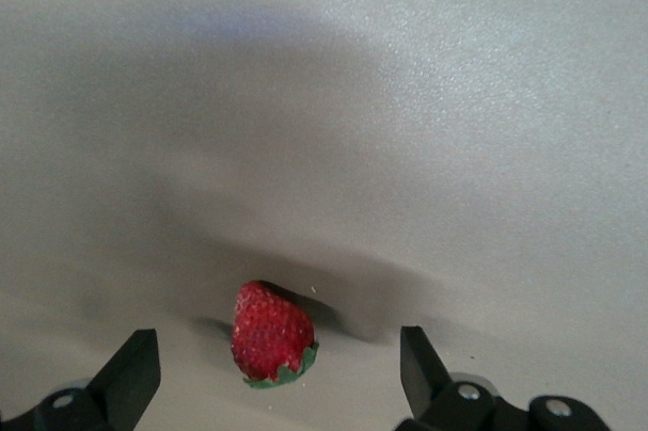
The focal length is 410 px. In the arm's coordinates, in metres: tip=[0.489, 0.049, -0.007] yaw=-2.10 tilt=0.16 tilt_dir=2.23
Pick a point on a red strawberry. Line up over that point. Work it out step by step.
Red strawberry: at (272, 345)
Going straight down, the gripper lands at: (281, 351)
Gap right in the image ≈ 0.000 m
Gap up in the image ≈ 0.021 m
Image right, in the arm's axes = (cos(yaw), sin(yaw)) = (cos(-2.10), sin(-2.10)) = (-0.505, -0.863)
Image up, in the arm's axes = (-sin(yaw), cos(yaw)) = (0.863, -0.505)
Move = gap right · image right + gap up · image up = 0.000 · (-0.505, -0.863) + 0.021 · (0.863, -0.505) = (0.018, -0.011) m
Target = tip + move = (0.489, 0.049) + (0.018, -0.011) = (0.507, 0.038) m
Length of the move = √(0.018² + (-0.011)²) = 0.021 m
Lined up to begin with (within 0.02 m)? 0.021 ≥ 0.02, so no
